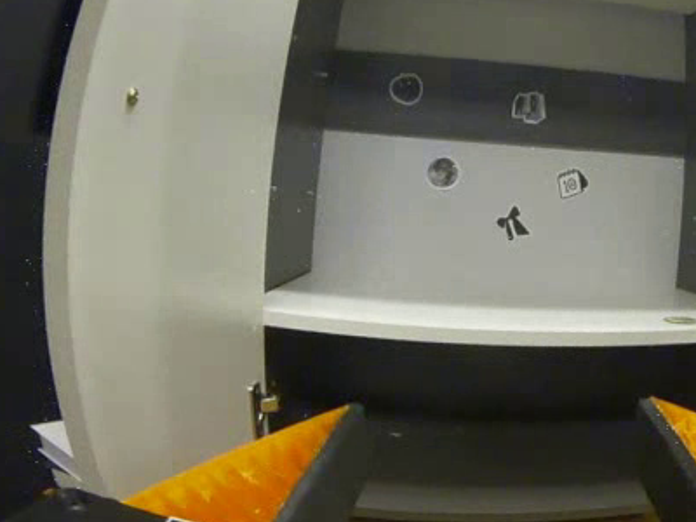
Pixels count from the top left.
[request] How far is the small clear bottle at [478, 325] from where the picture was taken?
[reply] I'd need a view that shows the small clear bottle, and this one doesn't.
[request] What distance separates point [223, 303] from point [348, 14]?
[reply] 19.1 in.
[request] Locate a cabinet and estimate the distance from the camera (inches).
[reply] [524, 105], 24.5 in
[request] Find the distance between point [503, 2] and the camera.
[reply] 23.9 in.
